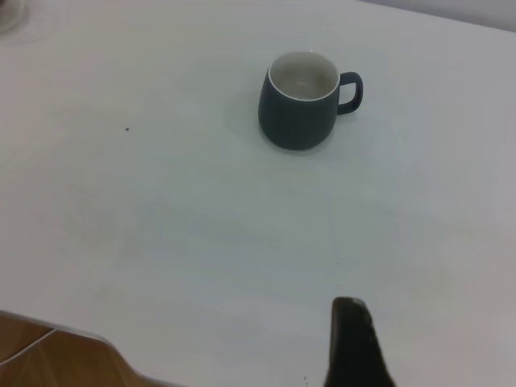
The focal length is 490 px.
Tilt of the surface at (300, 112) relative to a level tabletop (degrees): 87
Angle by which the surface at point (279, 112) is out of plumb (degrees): 4
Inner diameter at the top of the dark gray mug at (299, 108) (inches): 3.1
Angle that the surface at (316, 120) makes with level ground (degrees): 86
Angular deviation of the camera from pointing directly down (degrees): 31
